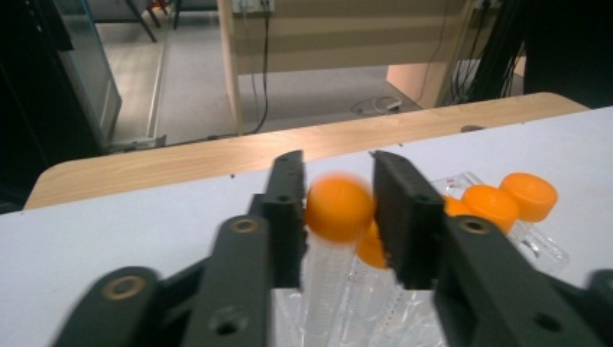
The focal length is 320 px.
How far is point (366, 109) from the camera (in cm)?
194.4
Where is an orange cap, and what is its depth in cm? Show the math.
Position in the image: (532, 193)
Opposite edges: (517, 172), (545, 218)
Size in pixels = sqrt((545 - 517)^2 + (218 - 172)^2) = 54 px
Actual size ≈ 2.1 cm
Distance from the camera = focal length * actual size / size in pixels = 320 * 2.1 / 54 = 12.4 cm
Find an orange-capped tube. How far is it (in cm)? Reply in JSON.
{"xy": [490, 204], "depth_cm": 12.3}
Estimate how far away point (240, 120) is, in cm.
159.7
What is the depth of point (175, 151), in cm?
38.4
